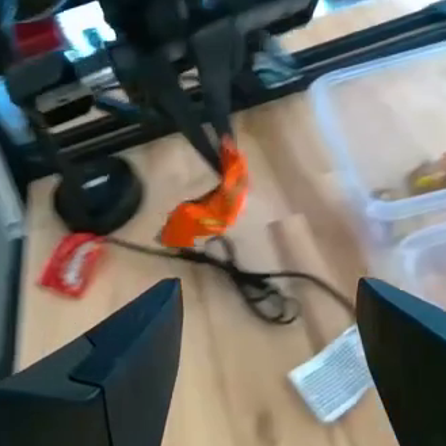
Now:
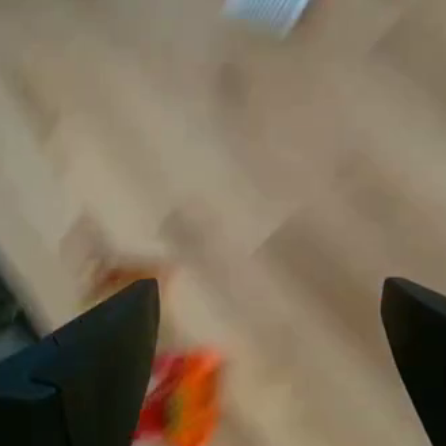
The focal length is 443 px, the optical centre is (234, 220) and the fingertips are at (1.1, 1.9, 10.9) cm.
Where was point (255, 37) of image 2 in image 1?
[304, 407]
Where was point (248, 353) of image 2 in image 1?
out of view
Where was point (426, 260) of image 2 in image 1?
out of view
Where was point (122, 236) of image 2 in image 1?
out of view
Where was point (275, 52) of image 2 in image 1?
[314, 428]
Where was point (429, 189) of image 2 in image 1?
out of view
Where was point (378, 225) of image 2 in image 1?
out of view
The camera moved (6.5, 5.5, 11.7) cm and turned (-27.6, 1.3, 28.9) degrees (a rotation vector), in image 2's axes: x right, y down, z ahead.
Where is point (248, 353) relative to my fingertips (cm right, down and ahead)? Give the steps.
In image 1: out of view, so can't triangulate
Depth ≈ 30.4 cm
Right of the camera = (x - centre x) × depth / focal length = (248 - 234) × 30.4 / 443 = 1.0 cm
Down from the camera = (y - centre y) × depth / focal length = (353 - 220) × 30.4 / 443 = 9.1 cm
From the fingertips = (right, down, depth) - fingertips = (1.0, 9.1, 30.4) - (1.1, 1.9, 10.9) = (-0.1, 7.2, 19.5) cm
Between the fingers? no
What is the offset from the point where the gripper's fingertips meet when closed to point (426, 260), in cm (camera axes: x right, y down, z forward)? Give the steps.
In image 1: out of view, so can't triangulate
Depth ≈ 26.7 cm
Right of the camera = (x - centre x) × depth / focal length = (426 - 234) × 26.7 / 443 = 11.6 cm
Down from the camera = (y - centre y) × depth / focal length = (260 - 220) × 26.7 / 443 = 2.4 cm
From the fingertips = (right, down, depth) - fingertips = (11.6, 2.4, 26.7) - (1.1, 1.9, 10.9) = (10.5, 0.5, 15.8) cm
Between the fingers? no
